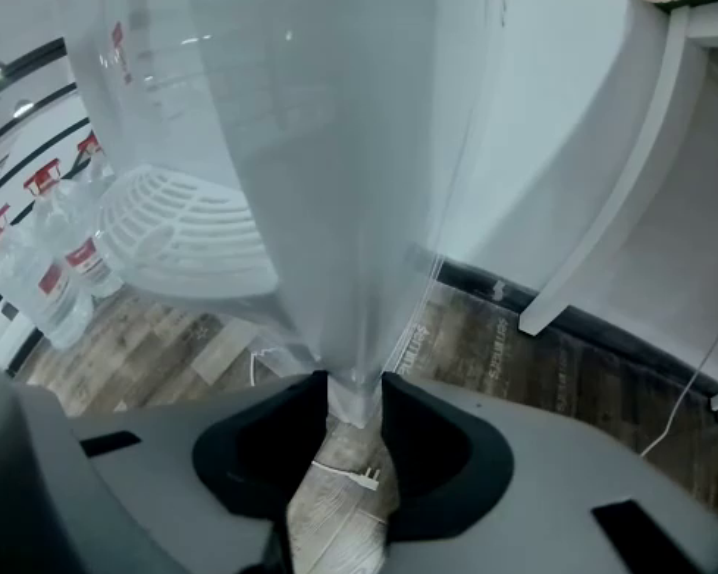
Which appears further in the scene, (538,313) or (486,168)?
(538,313)

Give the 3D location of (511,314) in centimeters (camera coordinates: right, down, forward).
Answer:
(41.9, 8.3, 54.4)

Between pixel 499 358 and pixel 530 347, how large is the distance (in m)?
0.105

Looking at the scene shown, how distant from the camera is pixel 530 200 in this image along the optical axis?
348 mm

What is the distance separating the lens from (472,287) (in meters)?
0.569

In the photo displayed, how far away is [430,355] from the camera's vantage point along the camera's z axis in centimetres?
48.9

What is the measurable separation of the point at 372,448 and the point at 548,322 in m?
0.484

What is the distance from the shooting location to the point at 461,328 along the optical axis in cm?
52.9

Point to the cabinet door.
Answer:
[351,181]

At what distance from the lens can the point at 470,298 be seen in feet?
1.902

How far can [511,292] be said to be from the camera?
51.2cm

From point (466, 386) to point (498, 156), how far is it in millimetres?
469

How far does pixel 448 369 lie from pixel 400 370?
11.1cm

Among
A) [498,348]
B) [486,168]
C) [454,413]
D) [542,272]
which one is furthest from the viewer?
[498,348]

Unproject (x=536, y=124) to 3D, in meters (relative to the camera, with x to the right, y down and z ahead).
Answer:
(0.301, -0.263, 0.253)

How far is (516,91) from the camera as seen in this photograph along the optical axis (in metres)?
0.234

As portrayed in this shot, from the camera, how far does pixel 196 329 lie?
526 millimetres

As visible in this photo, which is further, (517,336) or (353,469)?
(517,336)
